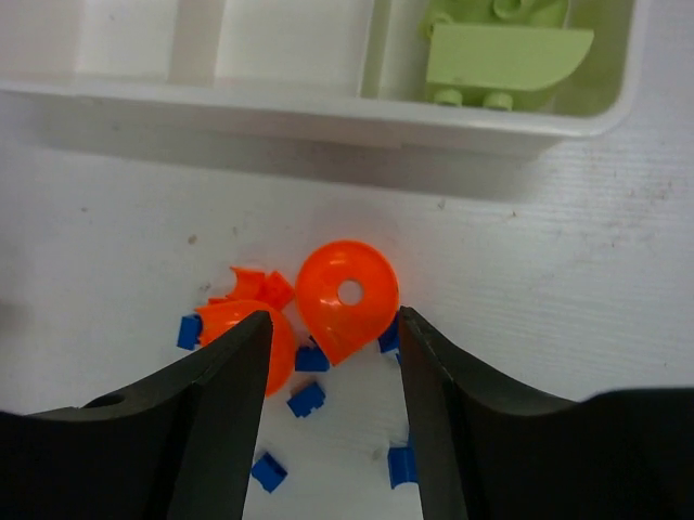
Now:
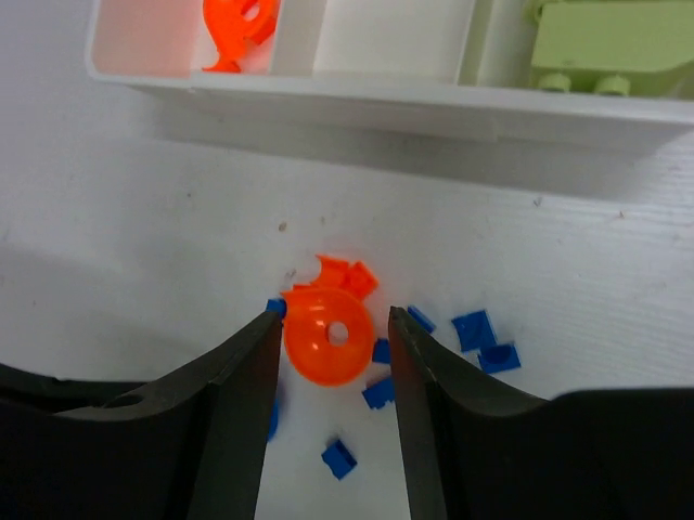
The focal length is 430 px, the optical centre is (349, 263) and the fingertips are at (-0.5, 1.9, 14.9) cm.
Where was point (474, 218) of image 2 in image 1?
[385, 222]
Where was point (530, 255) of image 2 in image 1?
[438, 255]
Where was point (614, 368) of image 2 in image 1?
[515, 354]
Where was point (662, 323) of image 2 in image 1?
[552, 309]
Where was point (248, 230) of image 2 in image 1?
[155, 244]
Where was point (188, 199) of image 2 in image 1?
[83, 215]
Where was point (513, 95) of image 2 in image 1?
[414, 108]
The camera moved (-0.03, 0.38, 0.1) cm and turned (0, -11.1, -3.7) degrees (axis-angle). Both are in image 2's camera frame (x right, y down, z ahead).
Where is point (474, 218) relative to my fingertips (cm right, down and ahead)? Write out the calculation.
Match in image 1: (385, 222)
Lens distortion: small
Corrected for the turn = (385, 222) rotated by (0, 11.1, 3.7) degrees = (474, 226)
Shift in y = 226 - 218 = 8 px, too small to triangulate
Estimated depth ≈ 19.8 cm
Right of the camera = (x - centre x) × depth / focal length = (474 - 349) × 19.8 / 430 = 5.8 cm
Down from the camera = (y - centre y) × depth / focal length = (218 - 263) × 19.8 / 430 = -2.1 cm
Offset = (right, down, depth) - fingertips = (5.8, -2.1, 19.8) - (-0.5, 1.9, 14.9) = (6.3, -4.0, 4.9) cm
Between the fingers? no
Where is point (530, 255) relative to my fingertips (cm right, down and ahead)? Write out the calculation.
Match in image 1: (438, 255)
Lens distortion: small
Corrected for the turn = (438, 255) rotated by (0, 11.1, 3.7) degrees = (530, 263)
Shift in y = 263 - 255 = 8 px, too small to triangulate
Estimated depth ≈ 18.8 cm
Right of the camera = (x - centre x) × depth / focal length = (530 - 349) × 18.8 / 430 = 7.9 cm
Down from the camera = (y - centre y) × depth / focal length = (255 - 263) × 18.8 / 430 = -0.3 cm
Offset = (right, down, depth) - fingertips = (7.9, -0.3, 18.8) - (-0.5, 1.9, 14.9) = (8.4, -2.2, 3.9) cm
Between the fingers? no
